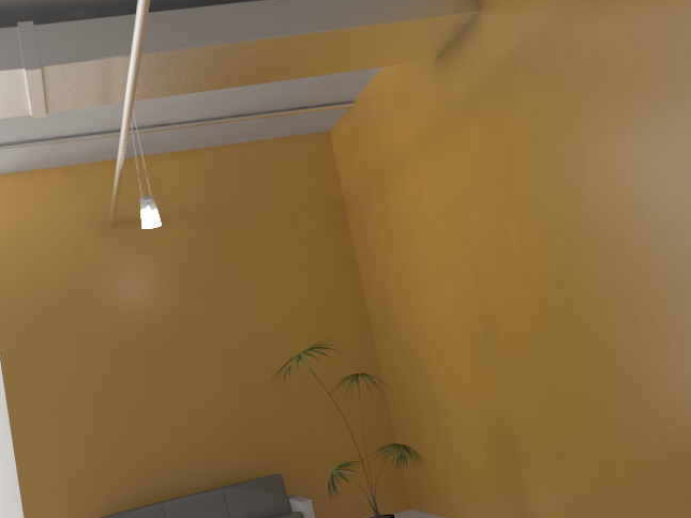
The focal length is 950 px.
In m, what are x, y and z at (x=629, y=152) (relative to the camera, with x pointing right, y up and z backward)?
(1.71, 0.64, -5.69)

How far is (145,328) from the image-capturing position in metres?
10.4

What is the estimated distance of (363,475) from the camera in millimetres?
10798

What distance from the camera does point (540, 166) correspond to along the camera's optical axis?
6.73 meters

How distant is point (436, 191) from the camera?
859 centimetres

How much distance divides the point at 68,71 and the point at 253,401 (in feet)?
16.8

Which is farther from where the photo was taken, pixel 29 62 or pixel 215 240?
pixel 215 240

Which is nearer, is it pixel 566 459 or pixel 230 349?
pixel 566 459

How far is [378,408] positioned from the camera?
10971mm

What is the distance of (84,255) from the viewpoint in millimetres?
10399

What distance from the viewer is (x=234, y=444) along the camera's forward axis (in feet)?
34.4

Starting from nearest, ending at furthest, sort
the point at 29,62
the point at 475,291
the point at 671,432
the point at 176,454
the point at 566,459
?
the point at 671,432 → the point at 29,62 → the point at 566,459 → the point at 475,291 → the point at 176,454

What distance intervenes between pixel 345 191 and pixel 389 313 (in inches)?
65.3

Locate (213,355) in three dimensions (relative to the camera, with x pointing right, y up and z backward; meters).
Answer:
(-1.45, -1.07, -10.58)

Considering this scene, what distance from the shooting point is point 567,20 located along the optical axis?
19.9 feet

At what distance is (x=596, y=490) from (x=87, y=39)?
4.72 meters

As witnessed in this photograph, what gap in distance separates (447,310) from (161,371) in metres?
3.41

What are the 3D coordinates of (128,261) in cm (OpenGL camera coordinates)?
(-239, -3, -1051)

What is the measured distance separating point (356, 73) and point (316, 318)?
9.89ft

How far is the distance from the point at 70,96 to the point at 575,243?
3.78 meters

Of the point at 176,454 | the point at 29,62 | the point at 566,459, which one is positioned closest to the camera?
the point at 29,62

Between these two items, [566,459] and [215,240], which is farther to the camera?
[215,240]

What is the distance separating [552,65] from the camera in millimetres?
6339
